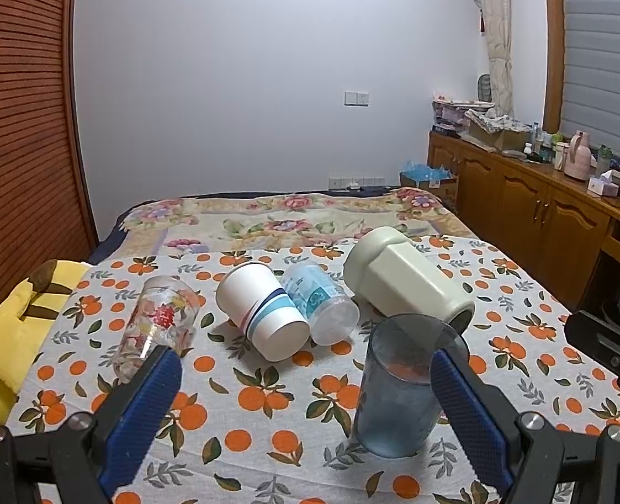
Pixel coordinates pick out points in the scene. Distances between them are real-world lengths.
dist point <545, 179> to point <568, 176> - 20 cm
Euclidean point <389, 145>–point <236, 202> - 138 cm
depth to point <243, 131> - 210 cm
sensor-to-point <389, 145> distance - 233 cm
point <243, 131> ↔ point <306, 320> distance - 203 cm
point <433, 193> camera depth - 199 cm
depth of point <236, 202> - 144 cm
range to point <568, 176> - 134 cm
